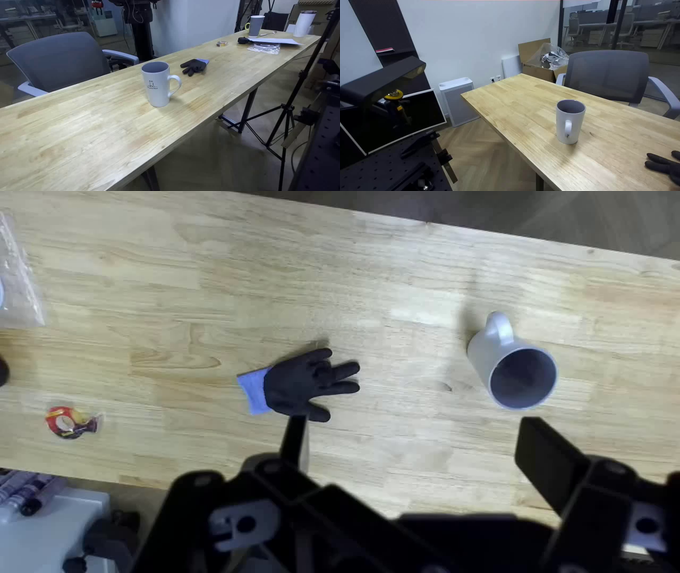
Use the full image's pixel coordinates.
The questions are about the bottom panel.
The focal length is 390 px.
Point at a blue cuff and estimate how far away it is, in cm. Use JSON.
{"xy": [255, 391], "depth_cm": 62.8}
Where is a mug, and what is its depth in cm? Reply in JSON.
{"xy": [490, 350], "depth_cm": 50.5}
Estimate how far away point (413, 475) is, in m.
0.692
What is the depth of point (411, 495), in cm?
71.0
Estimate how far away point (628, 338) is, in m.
0.585
